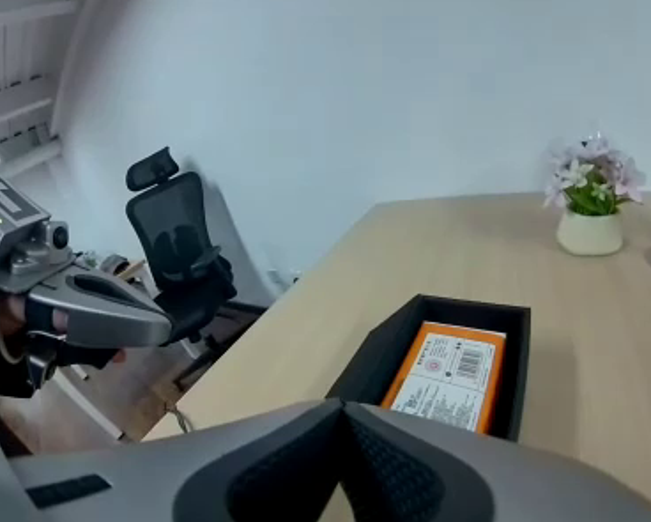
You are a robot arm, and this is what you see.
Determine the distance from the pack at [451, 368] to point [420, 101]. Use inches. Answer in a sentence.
The distance from the pack at [451, 368] to point [420, 101] is 30.5 inches.
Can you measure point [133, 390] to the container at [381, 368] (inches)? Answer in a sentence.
In the real scene, point [133, 390] and the container at [381, 368] are separated by 81.3 inches, point to point.
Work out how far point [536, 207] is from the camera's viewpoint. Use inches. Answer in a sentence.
Point [536, 207] appears at a camera distance of 22.2 inches.
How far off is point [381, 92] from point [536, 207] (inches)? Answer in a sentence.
Point [536, 207] and point [381, 92] are 22.3 inches apart.
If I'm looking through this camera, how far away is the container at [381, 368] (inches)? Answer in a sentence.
The distance between the lens and the container at [381, 368] is 8.9 inches.
